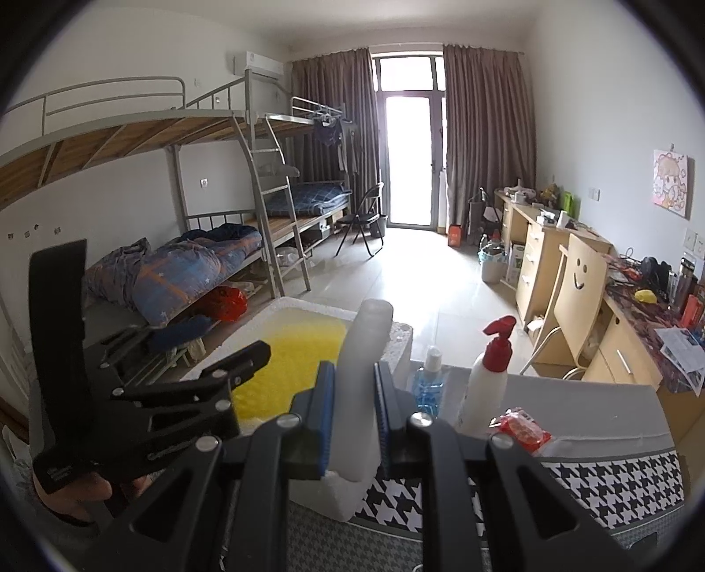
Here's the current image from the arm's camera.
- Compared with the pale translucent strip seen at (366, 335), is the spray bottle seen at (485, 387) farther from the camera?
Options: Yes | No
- Yes
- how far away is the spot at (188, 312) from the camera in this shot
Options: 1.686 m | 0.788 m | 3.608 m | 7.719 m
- 1.686 m
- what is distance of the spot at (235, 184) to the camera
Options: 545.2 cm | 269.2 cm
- 269.2 cm
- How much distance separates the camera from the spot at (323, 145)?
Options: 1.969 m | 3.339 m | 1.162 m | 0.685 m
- 3.339 m
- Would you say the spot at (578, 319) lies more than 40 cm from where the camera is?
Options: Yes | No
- Yes
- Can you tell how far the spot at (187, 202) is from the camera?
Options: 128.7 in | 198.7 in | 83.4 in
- 83.4 in
